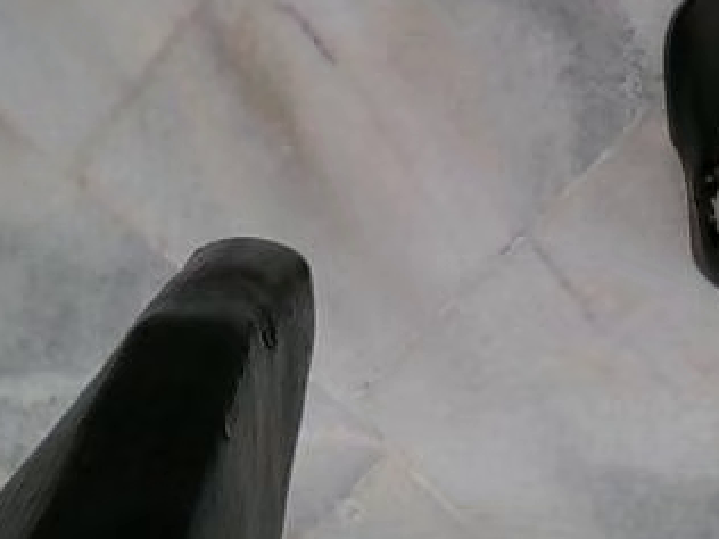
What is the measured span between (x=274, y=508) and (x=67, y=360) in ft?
2.278

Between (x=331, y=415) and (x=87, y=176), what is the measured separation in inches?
9.89

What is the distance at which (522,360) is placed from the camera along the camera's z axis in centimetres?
64.0

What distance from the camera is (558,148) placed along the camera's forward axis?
59.7 cm

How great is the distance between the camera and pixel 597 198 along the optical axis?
1.960 ft

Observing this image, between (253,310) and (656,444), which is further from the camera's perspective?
(656,444)

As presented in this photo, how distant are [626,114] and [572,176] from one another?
0.054 meters

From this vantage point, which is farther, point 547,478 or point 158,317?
point 547,478

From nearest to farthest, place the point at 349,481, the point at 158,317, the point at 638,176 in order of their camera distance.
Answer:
the point at 158,317 → the point at 638,176 → the point at 349,481

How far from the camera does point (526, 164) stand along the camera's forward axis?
60.5 centimetres

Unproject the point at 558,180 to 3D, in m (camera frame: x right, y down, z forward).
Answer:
(0.135, -0.060, 0.602)

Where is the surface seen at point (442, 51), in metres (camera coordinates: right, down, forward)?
(0.057, -0.147, 0.603)

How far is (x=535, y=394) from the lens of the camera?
0.643 metres

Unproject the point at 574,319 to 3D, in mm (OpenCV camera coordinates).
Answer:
(149, 34, 622)

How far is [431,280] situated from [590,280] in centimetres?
11.1

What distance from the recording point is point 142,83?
666mm

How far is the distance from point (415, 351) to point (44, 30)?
1.155 feet

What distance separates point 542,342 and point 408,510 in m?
0.168

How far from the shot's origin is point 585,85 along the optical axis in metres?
0.583

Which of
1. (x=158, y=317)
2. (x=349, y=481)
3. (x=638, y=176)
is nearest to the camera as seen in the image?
(x=158, y=317)

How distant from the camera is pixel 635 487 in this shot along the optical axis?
639 millimetres

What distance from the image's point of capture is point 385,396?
0.675m
